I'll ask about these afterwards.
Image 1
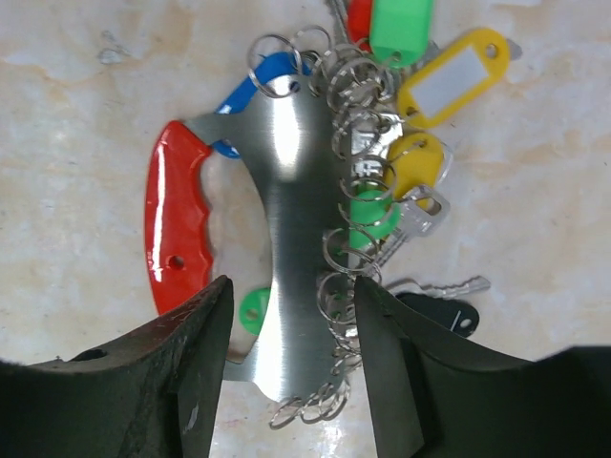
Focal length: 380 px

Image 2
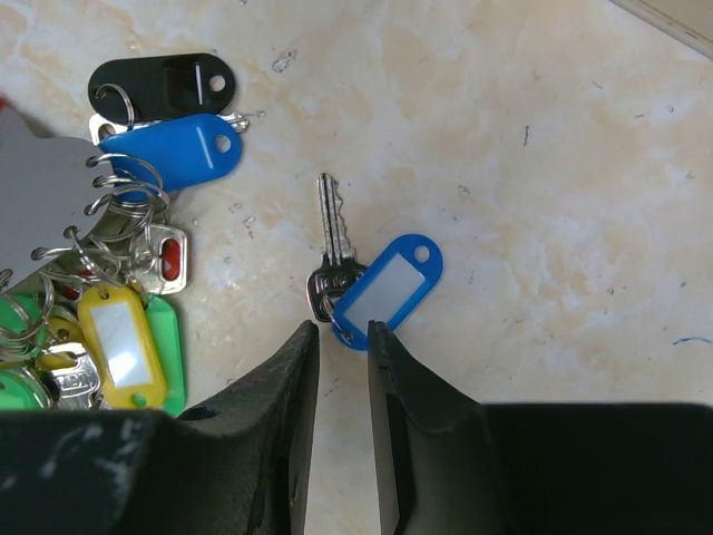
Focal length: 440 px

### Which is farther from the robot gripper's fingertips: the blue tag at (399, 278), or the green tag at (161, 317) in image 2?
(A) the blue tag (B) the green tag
B

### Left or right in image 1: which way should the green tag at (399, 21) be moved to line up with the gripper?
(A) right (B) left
B

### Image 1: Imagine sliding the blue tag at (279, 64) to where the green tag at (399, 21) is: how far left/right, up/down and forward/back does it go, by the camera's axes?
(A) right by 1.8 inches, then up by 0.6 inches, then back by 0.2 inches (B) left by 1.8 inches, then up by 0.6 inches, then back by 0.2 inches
A

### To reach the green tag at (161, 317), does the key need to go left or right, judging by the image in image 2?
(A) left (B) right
A

